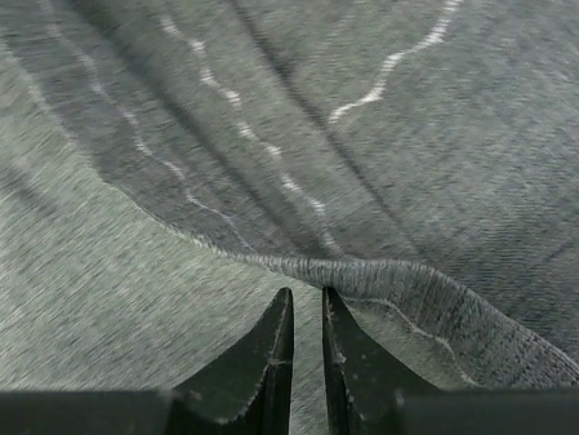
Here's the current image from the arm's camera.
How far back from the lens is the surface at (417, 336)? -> The distance from the camera to the surface at (417, 336) is 14.9 centimeters.
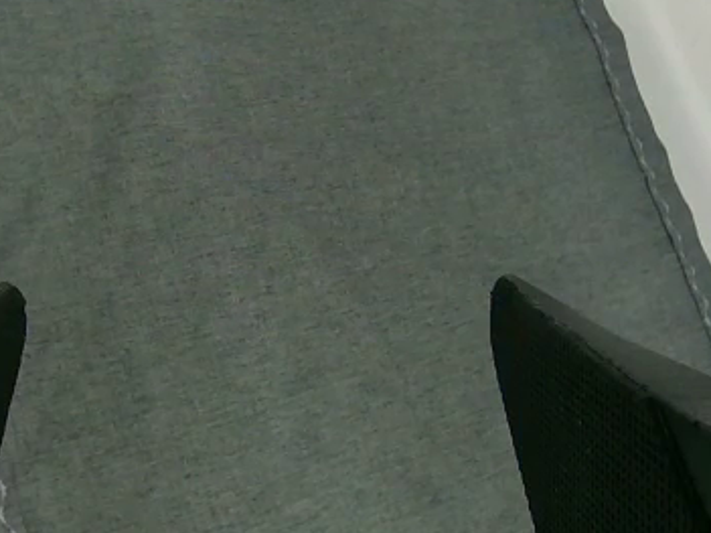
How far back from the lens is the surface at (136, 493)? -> The distance from the camera to the surface at (136, 493) is 38.1 centimeters.
